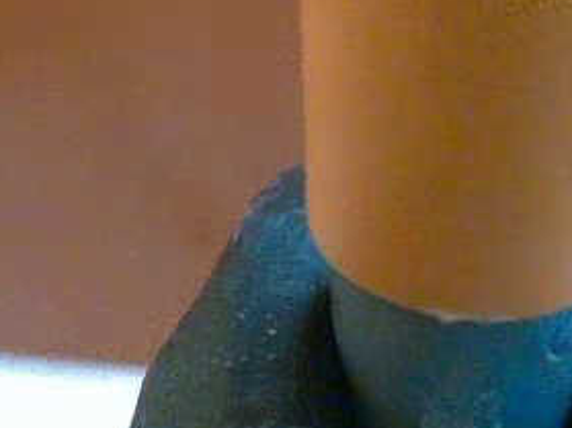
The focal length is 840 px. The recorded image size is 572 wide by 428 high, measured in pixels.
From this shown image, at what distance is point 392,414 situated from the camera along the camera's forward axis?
0.215 ft

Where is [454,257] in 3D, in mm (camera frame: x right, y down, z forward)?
(11, 3, 55)

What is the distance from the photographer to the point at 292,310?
0.067 meters

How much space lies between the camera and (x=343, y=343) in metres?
0.066

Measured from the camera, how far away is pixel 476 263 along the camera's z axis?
0.055m

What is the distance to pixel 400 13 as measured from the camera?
55mm

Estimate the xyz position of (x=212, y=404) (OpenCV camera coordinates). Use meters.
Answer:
(-0.005, 0.014, 0.062)

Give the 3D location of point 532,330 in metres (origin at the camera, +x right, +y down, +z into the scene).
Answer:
(0.017, 0.008, 0.058)

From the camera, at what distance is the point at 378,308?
0.060 meters

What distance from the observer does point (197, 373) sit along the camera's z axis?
0.065 meters

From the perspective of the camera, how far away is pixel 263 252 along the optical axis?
0.233 ft

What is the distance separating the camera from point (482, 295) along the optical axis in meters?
0.056
